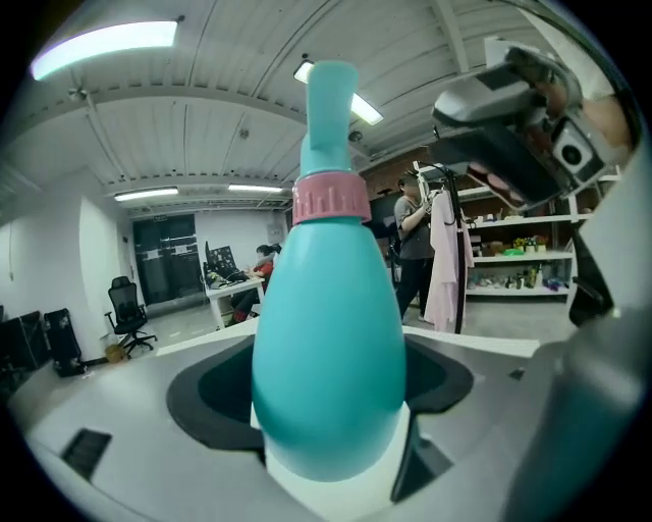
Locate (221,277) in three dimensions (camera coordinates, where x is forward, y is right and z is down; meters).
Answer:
(1.518, -1.141, 0.180)

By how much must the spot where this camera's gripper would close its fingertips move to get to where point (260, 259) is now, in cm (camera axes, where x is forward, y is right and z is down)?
(204.8, -95.0, -8.4)

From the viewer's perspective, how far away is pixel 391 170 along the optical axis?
2646 millimetres

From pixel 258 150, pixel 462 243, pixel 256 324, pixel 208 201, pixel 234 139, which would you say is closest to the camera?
pixel 256 324

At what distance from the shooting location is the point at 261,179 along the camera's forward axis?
3306 mm

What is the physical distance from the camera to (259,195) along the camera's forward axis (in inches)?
159.39

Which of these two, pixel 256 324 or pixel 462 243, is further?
pixel 462 243

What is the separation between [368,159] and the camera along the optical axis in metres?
2.80

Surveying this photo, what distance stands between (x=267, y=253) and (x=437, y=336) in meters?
2.22

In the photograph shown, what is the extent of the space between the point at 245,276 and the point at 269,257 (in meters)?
0.61

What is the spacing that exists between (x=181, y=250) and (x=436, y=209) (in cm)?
550.4

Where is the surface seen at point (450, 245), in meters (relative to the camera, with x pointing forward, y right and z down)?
(0.919, 0.902, -0.117)

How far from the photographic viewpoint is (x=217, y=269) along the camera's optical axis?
149.8cm

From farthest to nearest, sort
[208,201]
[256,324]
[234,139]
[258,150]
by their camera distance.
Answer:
[208,201], [258,150], [234,139], [256,324]

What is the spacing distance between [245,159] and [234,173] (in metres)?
0.58

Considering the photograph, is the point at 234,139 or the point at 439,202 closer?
the point at 439,202

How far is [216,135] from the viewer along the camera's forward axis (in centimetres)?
161.1

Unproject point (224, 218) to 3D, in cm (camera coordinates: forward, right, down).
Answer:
(425.1, -313.5, -134.8)

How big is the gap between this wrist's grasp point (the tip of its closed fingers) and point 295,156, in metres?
3.50

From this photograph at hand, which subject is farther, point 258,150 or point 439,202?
point 258,150

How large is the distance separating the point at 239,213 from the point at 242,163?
234.8 centimetres

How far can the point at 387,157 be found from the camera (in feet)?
8.23

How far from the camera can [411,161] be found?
2.33 m

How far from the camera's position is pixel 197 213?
3.71 m

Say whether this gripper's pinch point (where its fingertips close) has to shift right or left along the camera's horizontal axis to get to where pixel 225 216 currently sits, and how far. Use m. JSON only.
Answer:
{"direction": "left", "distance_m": 3.127}

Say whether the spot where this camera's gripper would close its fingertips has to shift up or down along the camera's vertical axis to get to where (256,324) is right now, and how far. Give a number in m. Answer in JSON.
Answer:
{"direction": "down", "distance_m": 0.177}

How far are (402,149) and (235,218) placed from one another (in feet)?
15.97
